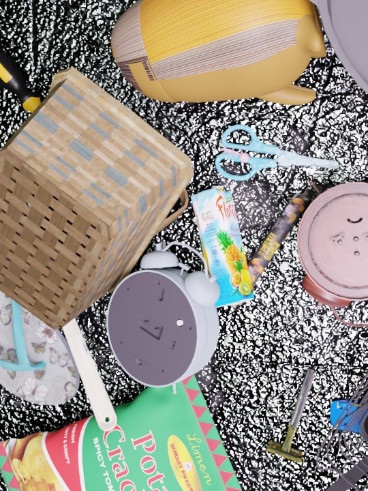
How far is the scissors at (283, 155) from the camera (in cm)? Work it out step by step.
Edge pixels: (230, 126), (337, 168)
Actual size across the view ~ 12.6 cm
Size in pixels = sqrt((337 - 230)**2 + (168 - 126)**2) = 115 px
Focal length ~ 630 px
Depth = focal length * actual size / size in pixels = 630 * 12.6 / 115 = 69.0 cm
